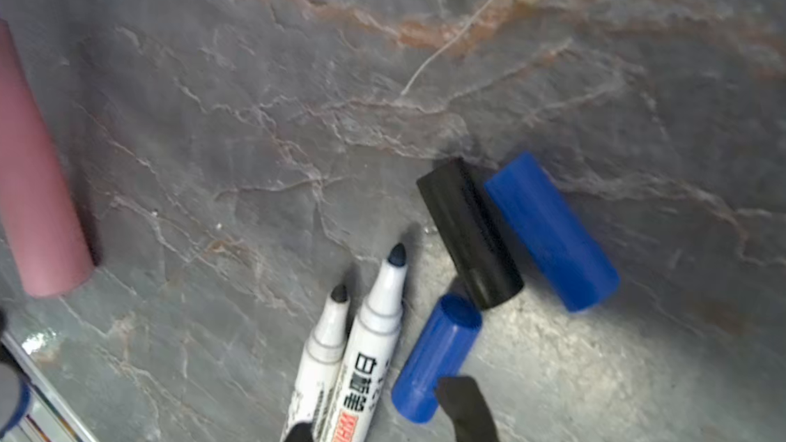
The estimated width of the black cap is 0.013 m.
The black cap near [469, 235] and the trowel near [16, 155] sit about 0.170 m from each other.
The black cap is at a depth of 0.112 m.
